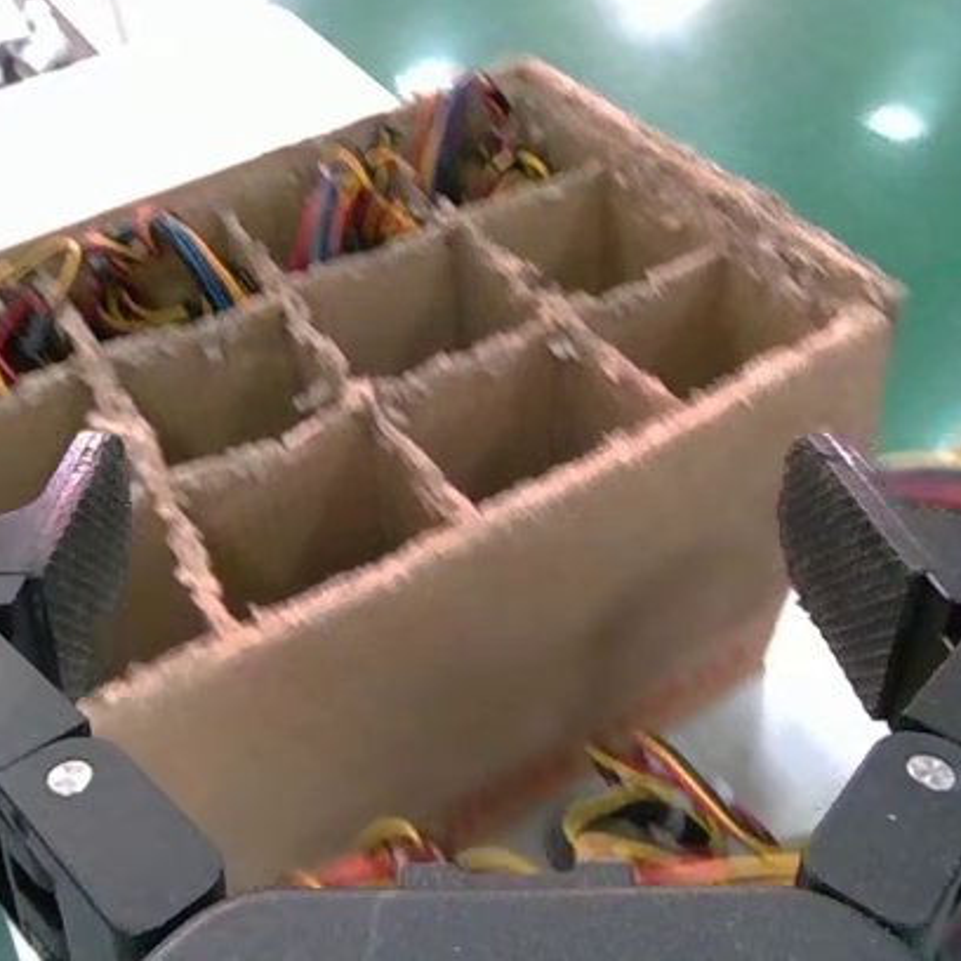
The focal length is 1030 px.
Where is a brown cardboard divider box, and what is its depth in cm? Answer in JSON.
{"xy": [380, 667], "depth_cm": 35.2}
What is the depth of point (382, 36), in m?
2.440
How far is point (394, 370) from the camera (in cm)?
53.6
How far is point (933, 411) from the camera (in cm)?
155.9
